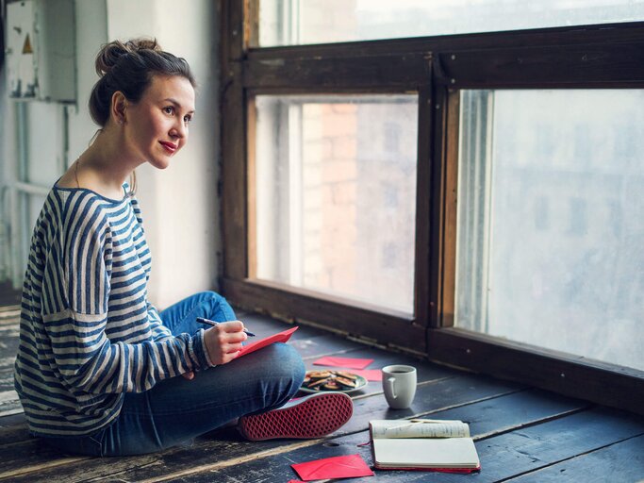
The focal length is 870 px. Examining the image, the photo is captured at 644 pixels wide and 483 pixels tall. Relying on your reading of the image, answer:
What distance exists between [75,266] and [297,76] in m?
1.69

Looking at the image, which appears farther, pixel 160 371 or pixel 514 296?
pixel 514 296

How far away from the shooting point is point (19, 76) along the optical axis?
373cm

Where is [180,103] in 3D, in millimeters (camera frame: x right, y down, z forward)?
(-332, -325, 2049)

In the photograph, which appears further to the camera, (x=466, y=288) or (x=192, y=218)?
(x=192, y=218)

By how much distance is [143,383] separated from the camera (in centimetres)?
195

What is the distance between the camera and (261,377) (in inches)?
82.4

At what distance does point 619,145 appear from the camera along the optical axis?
2406mm

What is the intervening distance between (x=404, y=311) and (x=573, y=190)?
0.82 metres

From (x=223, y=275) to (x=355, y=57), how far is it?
121 cm

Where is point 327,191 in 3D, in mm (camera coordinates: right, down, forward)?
(22, -193, 3402)

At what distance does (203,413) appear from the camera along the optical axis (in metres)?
2.09

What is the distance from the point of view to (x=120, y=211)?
2.01 metres

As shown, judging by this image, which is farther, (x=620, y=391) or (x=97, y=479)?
(x=620, y=391)

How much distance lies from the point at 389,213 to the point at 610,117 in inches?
36.6

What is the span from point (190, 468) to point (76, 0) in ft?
7.51

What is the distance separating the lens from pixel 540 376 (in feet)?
8.55

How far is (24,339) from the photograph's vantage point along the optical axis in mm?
2059

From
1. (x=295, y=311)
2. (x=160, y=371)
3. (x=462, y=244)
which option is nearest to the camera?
(x=160, y=371)

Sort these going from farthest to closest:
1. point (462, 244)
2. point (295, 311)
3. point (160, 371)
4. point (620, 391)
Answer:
point (295, 311)
point (462, 244)
point (620, 391)
point (160, 371)

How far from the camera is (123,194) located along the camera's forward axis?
2.12 metres

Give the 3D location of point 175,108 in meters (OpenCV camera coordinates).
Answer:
(-0.34, -0.31, 2.05)

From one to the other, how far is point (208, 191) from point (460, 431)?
1.89 meters
